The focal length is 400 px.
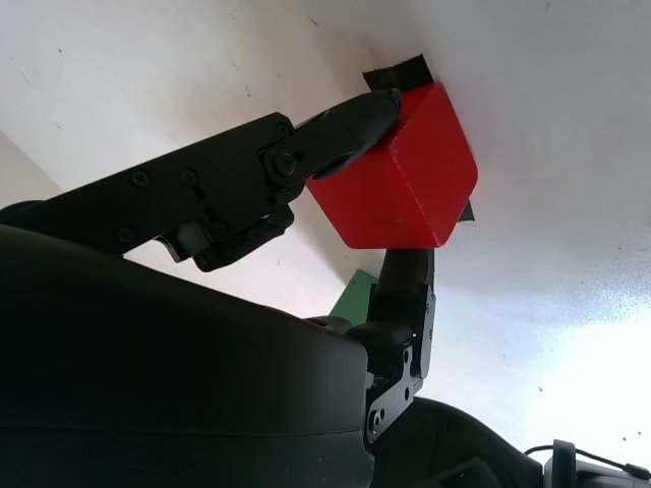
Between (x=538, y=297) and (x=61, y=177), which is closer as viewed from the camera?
(x=538, y=297)

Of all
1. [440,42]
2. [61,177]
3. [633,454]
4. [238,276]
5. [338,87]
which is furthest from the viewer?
[61,177]

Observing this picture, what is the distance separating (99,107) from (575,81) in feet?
1.095

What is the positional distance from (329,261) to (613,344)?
0.182 m

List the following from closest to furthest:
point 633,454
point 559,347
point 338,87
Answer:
point 338,87 < point 559,347 < point 633,454

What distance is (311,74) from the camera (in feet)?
0.602

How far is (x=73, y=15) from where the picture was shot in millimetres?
247

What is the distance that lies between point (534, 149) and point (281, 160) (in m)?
0.109

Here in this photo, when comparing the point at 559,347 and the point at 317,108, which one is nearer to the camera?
the point at 317,108

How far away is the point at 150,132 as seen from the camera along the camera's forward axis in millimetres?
304

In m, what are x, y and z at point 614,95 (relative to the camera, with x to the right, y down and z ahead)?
(0.089, -0.048, 0.126)

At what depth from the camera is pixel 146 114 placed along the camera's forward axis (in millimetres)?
287

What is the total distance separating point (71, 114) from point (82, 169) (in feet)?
0.348

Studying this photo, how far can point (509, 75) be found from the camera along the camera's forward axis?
139 millimetres

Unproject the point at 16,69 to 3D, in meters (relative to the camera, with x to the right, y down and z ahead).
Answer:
(-0.281, -0.155, 0.352)

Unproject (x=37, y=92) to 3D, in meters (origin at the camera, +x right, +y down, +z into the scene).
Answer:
(-0.272, -0.140, 0.363)

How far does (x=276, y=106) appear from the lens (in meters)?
0.211

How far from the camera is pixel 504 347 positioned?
0.849ft

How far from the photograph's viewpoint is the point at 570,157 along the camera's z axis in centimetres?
14.8

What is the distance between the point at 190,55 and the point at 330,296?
0.686 feet

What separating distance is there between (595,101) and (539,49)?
25mm

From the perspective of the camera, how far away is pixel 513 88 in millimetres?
141
